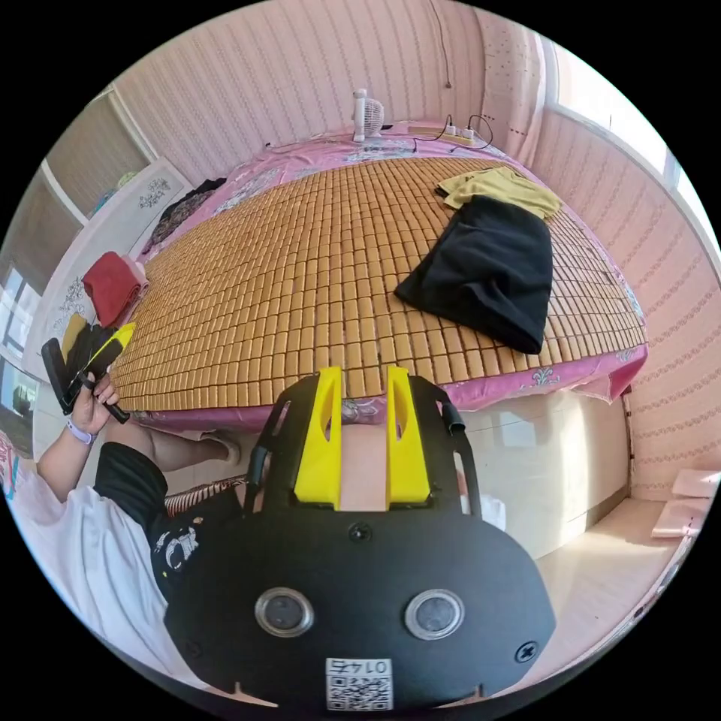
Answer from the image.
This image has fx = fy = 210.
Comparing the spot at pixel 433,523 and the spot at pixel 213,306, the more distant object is the spot at pixel 213,306.
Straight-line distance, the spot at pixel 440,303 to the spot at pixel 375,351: 12 centimeters.
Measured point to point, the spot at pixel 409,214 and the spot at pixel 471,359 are 36 centimeters apart.
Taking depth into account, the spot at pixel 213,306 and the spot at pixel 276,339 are 24 centimeters apart.
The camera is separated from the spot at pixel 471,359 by 27 centimeters.
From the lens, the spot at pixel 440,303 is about 29 centimeters away.
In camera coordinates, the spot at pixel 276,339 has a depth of 34 centimeters.
